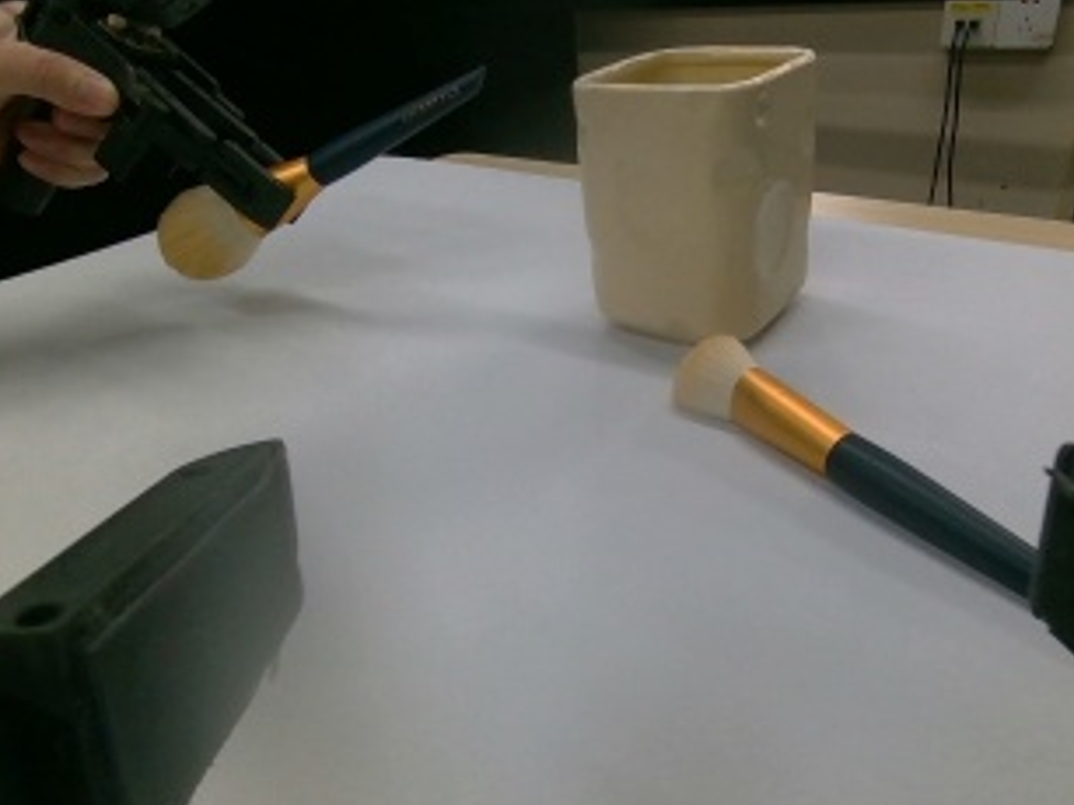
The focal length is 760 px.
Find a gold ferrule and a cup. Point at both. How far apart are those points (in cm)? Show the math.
Gold ferrule: pixel (771, 411), depth ≈ 26.1 cm
Cup: pixel (694, 113), depth ≈ 27.2 cm
Gap in the image plane ≈ 11.0 cm
Depth gap = 27.2 - 26.1 = 1.1 cm
Distance = sqrt(gap in the image plane^2 + depth gap^2) = sqrt(11.0^2 + 1.1^2) = 11.1 cm
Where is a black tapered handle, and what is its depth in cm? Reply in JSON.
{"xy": [869, 474], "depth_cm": 23.1}
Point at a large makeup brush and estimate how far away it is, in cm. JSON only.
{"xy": [211, 239], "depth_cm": 37.8}
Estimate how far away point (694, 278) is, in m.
0.309
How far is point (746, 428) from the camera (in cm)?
27.3
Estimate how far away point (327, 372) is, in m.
0.353
